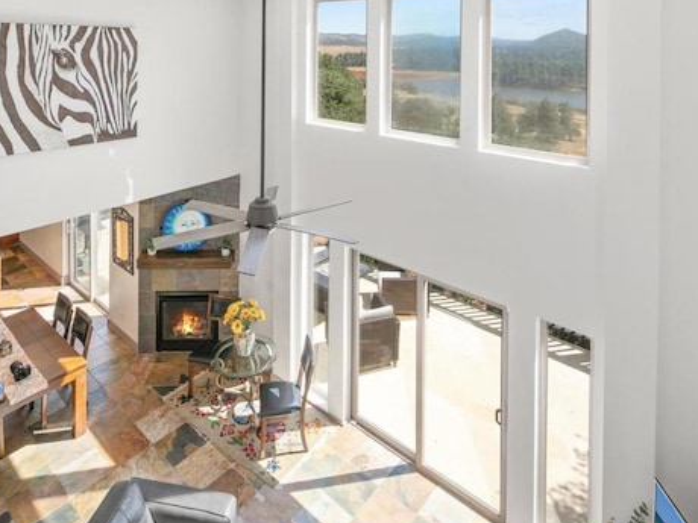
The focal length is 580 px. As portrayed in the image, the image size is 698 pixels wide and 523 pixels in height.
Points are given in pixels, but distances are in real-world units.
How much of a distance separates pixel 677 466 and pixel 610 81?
2.49 m

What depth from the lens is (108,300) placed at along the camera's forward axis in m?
8.92

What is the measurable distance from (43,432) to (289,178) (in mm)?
3849

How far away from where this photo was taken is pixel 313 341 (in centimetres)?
693

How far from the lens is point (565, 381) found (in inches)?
185

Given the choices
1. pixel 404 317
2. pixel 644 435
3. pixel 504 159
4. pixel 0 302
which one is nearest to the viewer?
pixel 644 435

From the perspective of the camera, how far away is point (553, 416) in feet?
15.8

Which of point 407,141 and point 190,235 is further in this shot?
point 407,141

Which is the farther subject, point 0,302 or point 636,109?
point 0,302

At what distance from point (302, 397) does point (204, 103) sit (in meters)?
3.44

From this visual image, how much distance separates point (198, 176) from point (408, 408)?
348cm

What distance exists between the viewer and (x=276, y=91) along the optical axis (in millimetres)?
6457

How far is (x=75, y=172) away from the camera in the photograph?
5.25 meters

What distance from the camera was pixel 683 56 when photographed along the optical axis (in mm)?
3469

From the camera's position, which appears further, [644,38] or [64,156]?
[64,156]

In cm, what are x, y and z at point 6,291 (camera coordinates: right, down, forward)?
(-598, 53, 993)

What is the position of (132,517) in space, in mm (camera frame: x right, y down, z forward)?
(-1523, 1800, 4100)

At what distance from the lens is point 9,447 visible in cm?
602

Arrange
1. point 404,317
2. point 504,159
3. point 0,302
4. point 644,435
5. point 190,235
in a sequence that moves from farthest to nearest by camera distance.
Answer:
point 0,302, point 404,317, point 504,159, point 644,435, point 190,235

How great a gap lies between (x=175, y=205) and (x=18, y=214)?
2854mm

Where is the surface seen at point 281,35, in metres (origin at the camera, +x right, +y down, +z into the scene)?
(-0.75, -2.50, 6.27)

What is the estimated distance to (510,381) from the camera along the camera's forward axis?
4932mm

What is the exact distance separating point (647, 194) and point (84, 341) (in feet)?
20.3
